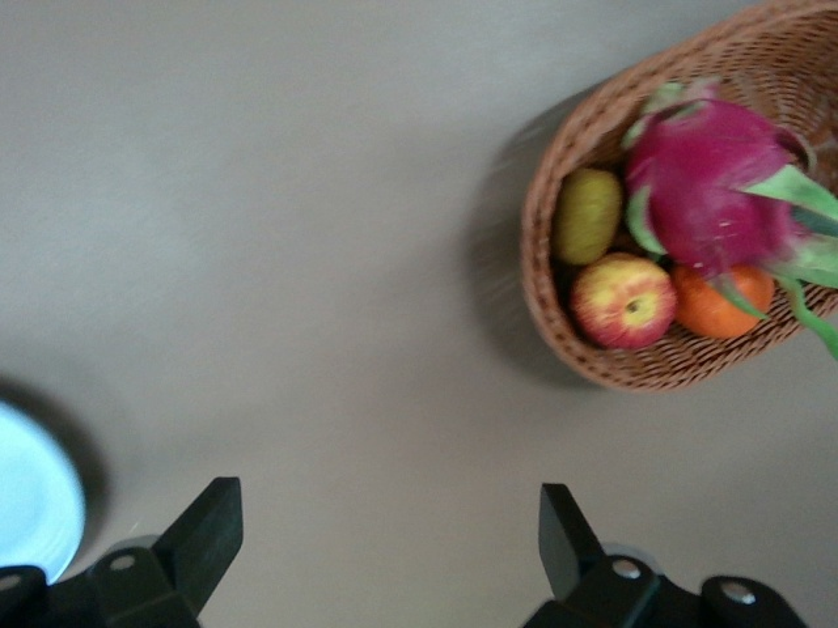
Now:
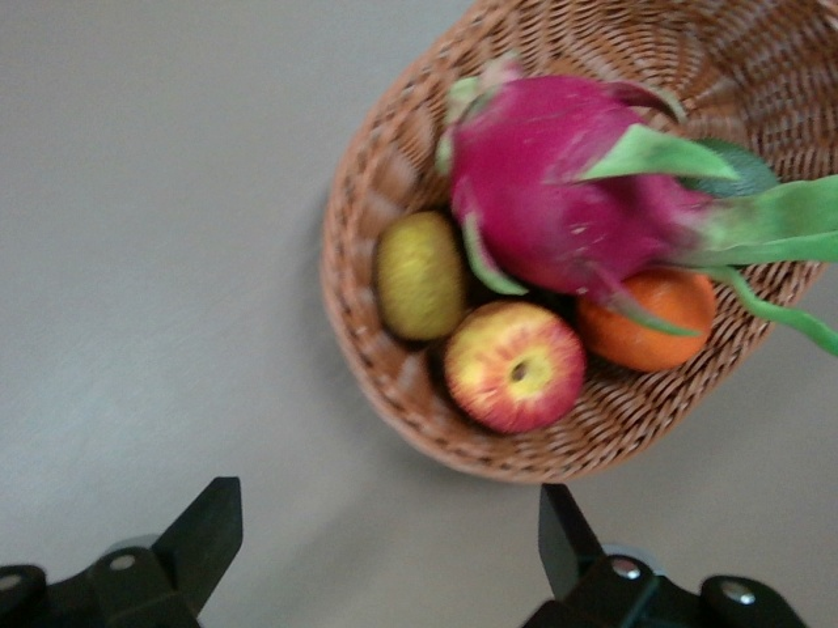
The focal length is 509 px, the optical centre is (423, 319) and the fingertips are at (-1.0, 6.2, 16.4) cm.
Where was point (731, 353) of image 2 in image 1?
[762, 342]
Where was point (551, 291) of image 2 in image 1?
[678, 258]
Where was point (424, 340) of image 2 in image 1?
[568, 264]
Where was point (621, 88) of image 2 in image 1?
[782, 133]
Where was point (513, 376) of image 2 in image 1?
[630, 308]
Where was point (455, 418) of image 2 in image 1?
[567, 323]
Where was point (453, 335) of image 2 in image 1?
[590, 267]
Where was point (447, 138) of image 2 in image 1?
[641, 123]
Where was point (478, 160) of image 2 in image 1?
[669, 150]
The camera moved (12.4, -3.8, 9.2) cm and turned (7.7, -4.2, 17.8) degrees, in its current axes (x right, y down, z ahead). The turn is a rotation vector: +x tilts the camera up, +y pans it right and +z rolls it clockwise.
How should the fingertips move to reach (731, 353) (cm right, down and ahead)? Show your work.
In image 1: (762, 342)
Lens distortion: small
Corrected for the turn = (762, 342) rotated by (-7.7, 4.2, -17.8) degrees = (820, 296)
Shift in x = 820 - 731 = 89 px
Pixels from centre = 820 - 423 = 397 px
Depth = (focal length · move right - pixels from centre · move ahead) / shift = (509 · 12.4 - 397 · 9.2) / 89 = (6311.6 - 3652.4) / 89 = 2659.2 / 89 = 29.9 cm
Right of the camera ≈ 18.3 cm
Down from the camera ≈ 2.0 cm
From the fingertips = (right, down, depth) - fingertips = (18.3, 2.0, 29.9) - (-1.0, 6.2, 16.4) = (19.3, -4.2, 13.5) cm
Between the fingers? no
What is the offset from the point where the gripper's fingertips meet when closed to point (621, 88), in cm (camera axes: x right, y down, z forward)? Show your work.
In image 1: (782, 133)
Lens distortion: small
Corrected for the turn = (782, 133) rotated by (-7.7, 4.2, -17.8) degrees = (754, 95)
Shift in x = 754 - 621 = 133 px
Pixels from centre = 754 - 423 = 331 px
Depth = (focal length · move right - pixels from centre · move ahead) / shift = (509 · 12.4 - 331 · 9.2) / 133 = (6311.6 - 3045.2) / 133 = 3266.4 / 133 = 24.6 cm
Right of the camera ≈ 9.6 cm
Down from the camera ≈ -11.3 cm
From the fingertips = (right, down, depth) - fingertips = (9.6, -11.3, 24.6) - (-1.0, 6.2, 16.4) = (10.6, -17.5, 8.2) cm
Between the fingers? no
